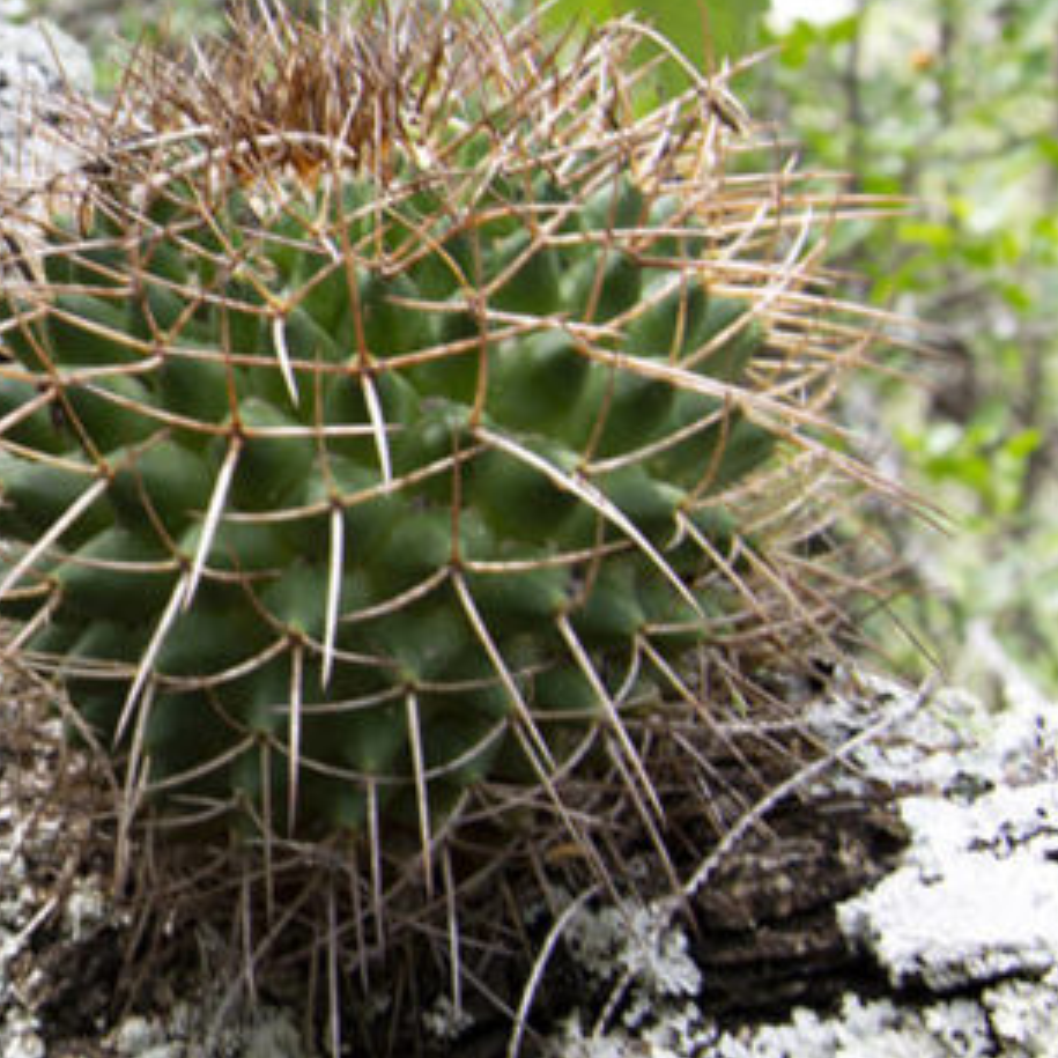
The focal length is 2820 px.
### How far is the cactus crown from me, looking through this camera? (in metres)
Roughly 0.316 m

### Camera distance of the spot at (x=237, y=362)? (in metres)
Roughly 0.316 m

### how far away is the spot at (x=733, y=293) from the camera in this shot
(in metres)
Roughly 0.335 m

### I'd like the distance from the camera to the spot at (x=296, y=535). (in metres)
Roughly 0.315 m

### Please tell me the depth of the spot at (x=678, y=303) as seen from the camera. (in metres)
Roughly 0.329 m

